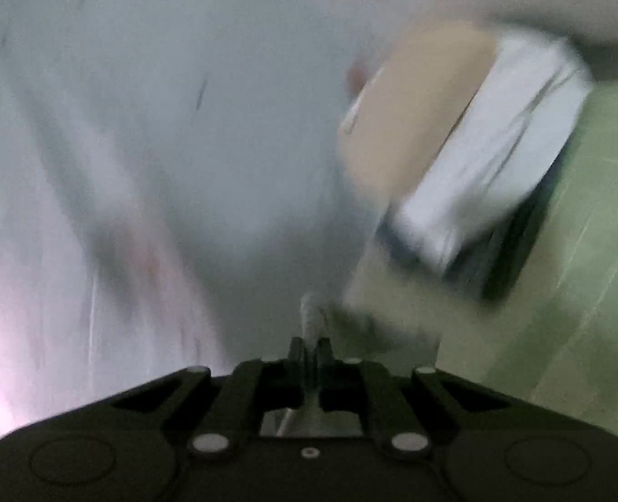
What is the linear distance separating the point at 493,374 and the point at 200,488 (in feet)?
0.90

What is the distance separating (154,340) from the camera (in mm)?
623

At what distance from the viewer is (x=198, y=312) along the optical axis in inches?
24.24

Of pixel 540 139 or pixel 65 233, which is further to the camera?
pixel 65 233

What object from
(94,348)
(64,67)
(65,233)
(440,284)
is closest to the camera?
(440,284)

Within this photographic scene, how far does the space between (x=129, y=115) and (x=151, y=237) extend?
22.0 cm

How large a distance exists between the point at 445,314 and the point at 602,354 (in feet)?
0.64

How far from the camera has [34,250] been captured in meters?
0.51

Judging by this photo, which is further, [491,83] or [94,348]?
[94,348]

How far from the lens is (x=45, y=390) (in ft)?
1.98

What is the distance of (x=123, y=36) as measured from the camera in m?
0.43

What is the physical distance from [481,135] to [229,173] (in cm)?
41.3

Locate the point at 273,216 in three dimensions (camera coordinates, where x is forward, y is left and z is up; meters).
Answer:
(0.585, 0.062, 0.060)

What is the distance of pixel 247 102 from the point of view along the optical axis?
519 mm

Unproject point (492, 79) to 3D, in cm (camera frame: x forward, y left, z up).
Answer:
(23.9, -16.0, 15.2)

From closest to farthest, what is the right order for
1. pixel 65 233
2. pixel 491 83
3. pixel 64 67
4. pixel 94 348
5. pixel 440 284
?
pixel 491 83 → pixel 440 284 → pixel 64 67 → pixel 65 233 → pixel 94 348

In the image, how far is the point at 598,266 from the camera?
0.596 feet

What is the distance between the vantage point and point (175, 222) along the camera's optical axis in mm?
556

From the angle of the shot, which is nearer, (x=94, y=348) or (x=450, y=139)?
(x=450, y=139)

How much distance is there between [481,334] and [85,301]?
66.9 centimetres

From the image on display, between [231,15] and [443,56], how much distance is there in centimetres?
40.6

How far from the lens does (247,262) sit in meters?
0.60

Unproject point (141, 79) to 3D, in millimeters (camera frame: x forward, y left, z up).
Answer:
(478, 288, 294)
